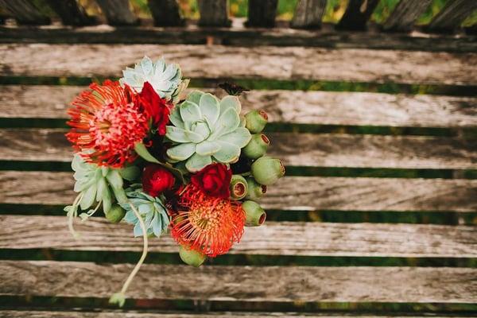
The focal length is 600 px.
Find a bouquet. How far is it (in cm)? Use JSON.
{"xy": [170, 161], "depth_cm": 75.3}
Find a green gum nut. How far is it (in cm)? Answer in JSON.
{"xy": [267, 170], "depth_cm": 75.7}
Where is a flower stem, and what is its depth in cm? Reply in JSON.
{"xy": [137, 265], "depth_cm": 65.8}
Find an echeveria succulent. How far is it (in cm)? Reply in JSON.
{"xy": [207, 131], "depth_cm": 74.4}
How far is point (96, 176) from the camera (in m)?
0.713
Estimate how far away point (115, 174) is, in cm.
71.2
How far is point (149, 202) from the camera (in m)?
0.746
